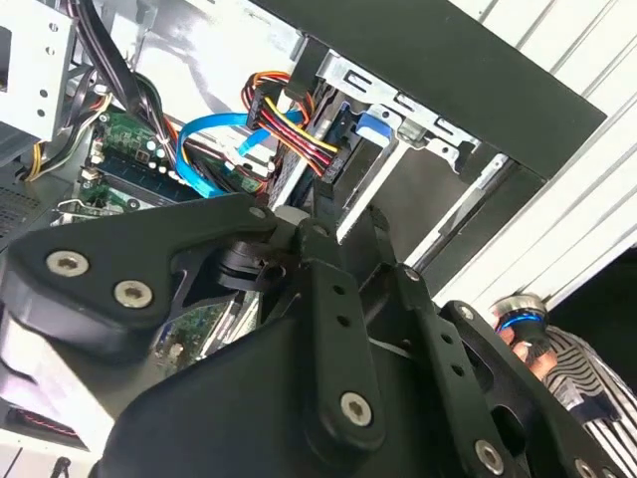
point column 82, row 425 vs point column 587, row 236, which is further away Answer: Point column 587, row 236.
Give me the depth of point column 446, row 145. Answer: 19.4 cm.
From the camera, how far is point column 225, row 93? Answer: 33.5 cm.
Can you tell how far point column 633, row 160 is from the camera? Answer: 36.7 cm.
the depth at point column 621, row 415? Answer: 52.9 cm.
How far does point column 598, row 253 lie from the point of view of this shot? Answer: 43.2 cm.
